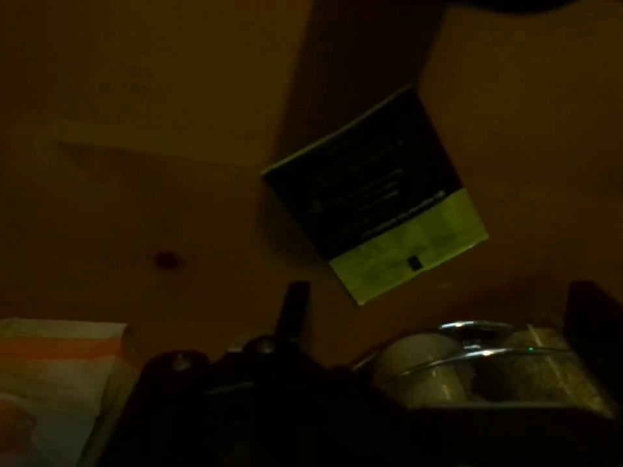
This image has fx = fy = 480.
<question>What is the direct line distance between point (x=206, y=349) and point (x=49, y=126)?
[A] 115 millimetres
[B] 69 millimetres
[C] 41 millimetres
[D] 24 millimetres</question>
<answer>A</answer>
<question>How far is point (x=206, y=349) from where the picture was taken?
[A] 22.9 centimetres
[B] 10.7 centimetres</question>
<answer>A</answer>
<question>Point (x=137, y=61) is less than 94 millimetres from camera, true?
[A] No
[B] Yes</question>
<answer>A</answer>
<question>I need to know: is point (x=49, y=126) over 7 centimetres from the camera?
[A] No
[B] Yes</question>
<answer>B</answer>
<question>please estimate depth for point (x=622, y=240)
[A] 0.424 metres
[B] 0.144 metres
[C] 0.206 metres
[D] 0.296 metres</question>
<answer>C</answer>
